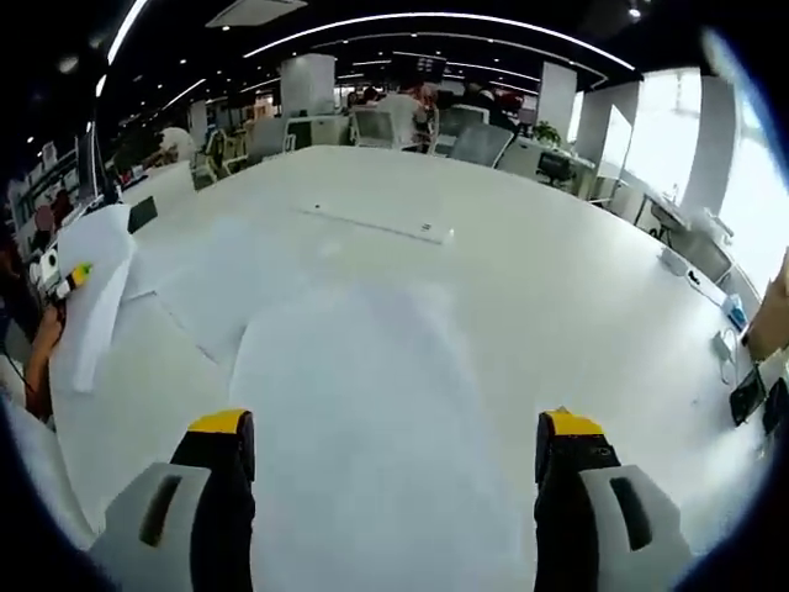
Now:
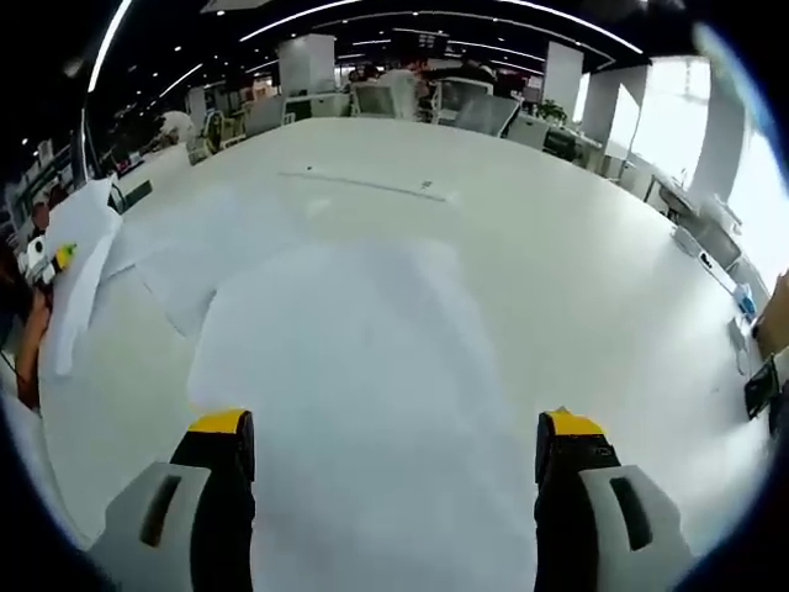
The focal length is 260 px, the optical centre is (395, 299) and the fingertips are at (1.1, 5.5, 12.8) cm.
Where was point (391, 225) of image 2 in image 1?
[395, 268]
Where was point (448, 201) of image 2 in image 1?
[445, 243]
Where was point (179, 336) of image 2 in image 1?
[208, 362]
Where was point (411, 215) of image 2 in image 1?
[412, 258]
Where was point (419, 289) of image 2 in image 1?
[420, 327]
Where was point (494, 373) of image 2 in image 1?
[485, 401]
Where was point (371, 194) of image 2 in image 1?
[377, 236]
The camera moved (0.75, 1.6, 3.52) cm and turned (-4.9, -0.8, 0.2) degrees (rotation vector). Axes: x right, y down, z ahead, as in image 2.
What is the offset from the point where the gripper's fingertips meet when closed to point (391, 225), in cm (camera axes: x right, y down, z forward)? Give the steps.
Same point in image 1: (395, 268)
Lens distortion: too large to triangulate
Depth ≈ 25.7 cm
Right of the camera ≈ -0.4 cm
Down from the camera ≈ -7.6 cm
Offset = (right, down, depth) - fingertips = (-0.4, -7.6, 25.7) - (1.1, 5.5, 12.8) = (-1.5, -13.1, 12.9) cm
Would closing now pinch that exact spot? no
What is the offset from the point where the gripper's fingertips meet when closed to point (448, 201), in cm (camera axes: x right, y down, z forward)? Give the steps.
Same point in image 1: (445, 243)
Lens distortion: too large to triangulate
Depth ≈ 30.0 cm
Right of the camera ≈ 6.5 cm
Down from the camera ≈ -12.1 cm
Offset = (right, down, depth) - fingertips = (6.5, -12.1, 30.0) - (1.1, 5.5, 12.8) = (5.4, -17.6, 17.2) cm
Would closing now pinch that exact spot? no
